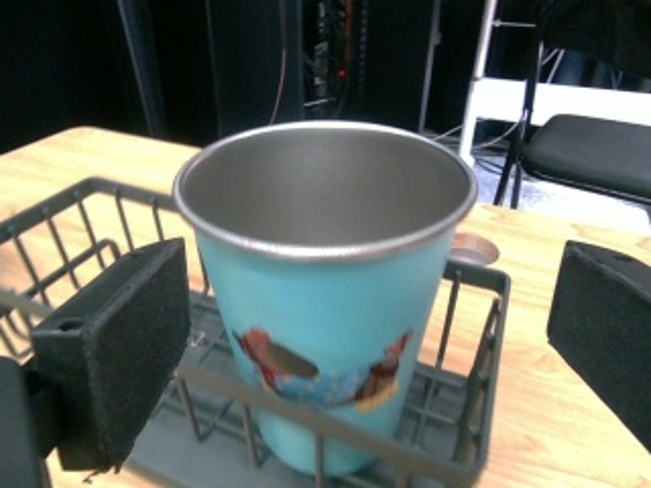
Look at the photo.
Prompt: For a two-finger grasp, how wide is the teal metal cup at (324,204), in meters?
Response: It's about 0.072 meters across.

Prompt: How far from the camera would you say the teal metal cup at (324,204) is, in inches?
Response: 6.8 inches from the camera.

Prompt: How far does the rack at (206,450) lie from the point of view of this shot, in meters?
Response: The camera is 0.204 meters from the rack at (206,450).

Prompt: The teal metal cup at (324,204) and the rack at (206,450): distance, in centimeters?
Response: Around 12.8 centimeters.

